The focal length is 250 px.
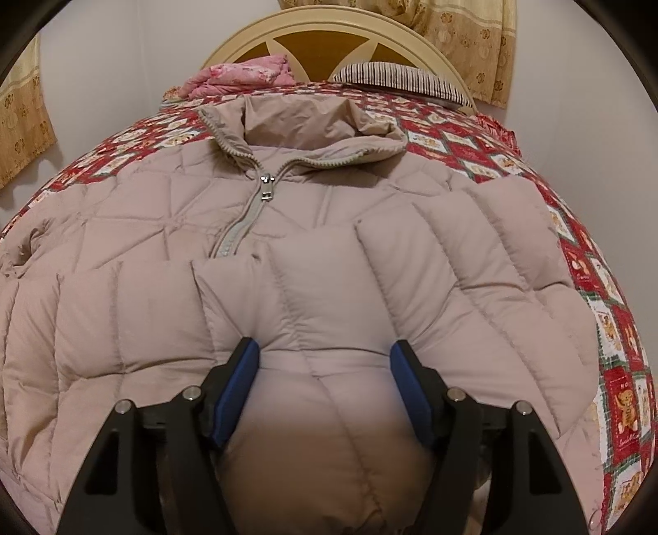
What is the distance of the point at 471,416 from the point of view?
0.061m

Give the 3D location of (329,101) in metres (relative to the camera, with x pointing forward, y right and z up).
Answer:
(0.233, 0.007, 0.206)

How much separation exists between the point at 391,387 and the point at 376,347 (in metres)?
0.020

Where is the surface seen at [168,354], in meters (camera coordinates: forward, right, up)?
(0.103, -0.075, -0.034)

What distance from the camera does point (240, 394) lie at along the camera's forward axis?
0.284 ft

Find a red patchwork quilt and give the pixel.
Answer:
(608, 312)

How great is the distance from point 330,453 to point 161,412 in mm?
62

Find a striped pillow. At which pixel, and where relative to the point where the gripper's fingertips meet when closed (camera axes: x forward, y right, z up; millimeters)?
(399, 80), offset (643, 317, 884)

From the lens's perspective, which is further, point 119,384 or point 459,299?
point 459,299

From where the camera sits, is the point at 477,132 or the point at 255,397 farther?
the point at 477,132

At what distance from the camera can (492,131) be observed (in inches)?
35.42

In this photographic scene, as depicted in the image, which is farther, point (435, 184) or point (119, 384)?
point (435, 184)

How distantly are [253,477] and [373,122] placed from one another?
316mm

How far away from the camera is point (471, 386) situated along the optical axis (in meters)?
0.093

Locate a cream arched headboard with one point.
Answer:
(329, 37)

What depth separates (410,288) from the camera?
4.90 inches

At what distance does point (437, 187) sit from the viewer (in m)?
0.234

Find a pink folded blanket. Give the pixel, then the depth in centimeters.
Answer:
(243, 74), 80.2 centimeters

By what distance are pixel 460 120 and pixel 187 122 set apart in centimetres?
82.9

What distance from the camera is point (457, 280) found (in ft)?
0.421

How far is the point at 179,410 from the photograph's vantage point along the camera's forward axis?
0.212 feet
